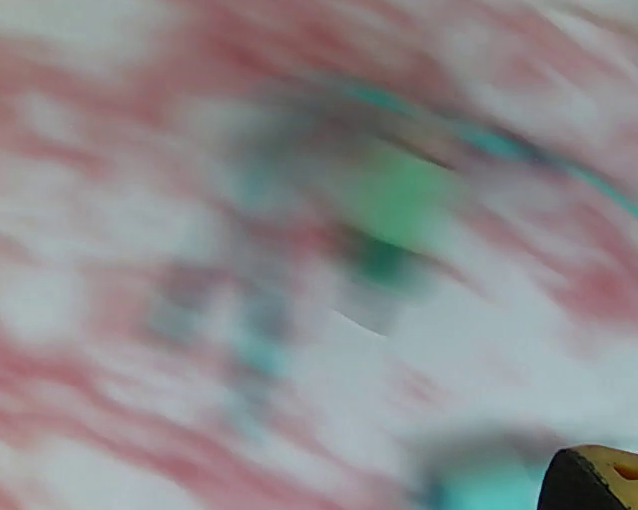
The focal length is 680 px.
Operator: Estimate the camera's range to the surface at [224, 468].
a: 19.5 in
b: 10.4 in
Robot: b: 10.4 in
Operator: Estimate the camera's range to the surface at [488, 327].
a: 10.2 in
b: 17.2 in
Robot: a: 10.2 in
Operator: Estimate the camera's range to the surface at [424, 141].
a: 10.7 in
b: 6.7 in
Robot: a: 10.7 in
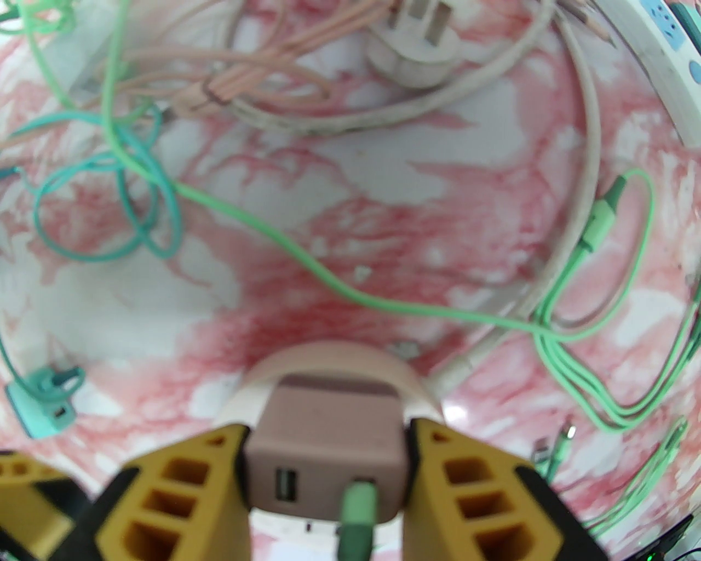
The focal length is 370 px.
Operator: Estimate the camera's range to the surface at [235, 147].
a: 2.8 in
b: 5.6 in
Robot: b: 5.6 in
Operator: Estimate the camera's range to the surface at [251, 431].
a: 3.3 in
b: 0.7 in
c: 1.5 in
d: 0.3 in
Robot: a: 3.3 in
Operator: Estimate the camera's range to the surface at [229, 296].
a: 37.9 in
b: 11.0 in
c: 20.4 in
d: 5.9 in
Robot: d: 5.9 in
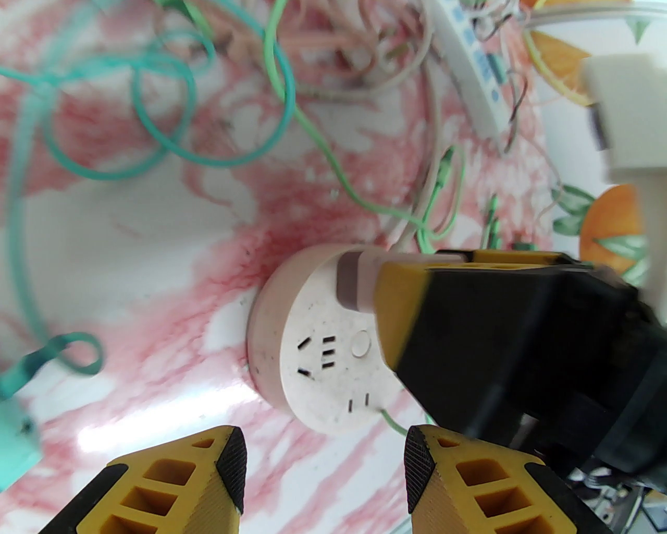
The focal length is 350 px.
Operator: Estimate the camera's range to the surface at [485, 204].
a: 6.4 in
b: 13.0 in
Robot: b: 13.0 in
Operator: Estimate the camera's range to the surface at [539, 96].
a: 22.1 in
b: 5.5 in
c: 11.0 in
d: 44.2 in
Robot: a: 22.1 in
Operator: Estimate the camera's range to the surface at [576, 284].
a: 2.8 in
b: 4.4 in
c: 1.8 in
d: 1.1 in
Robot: a: 2.8 in
